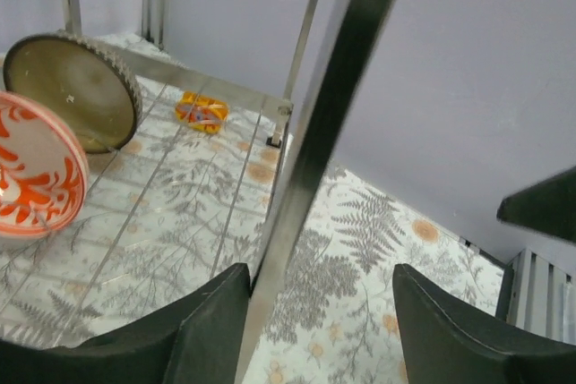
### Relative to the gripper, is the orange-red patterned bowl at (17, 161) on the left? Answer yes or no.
yes

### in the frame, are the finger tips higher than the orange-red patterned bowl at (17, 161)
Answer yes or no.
no

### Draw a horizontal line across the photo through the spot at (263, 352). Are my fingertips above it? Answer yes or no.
yes

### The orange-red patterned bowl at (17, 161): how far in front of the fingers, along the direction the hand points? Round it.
0.15 metres

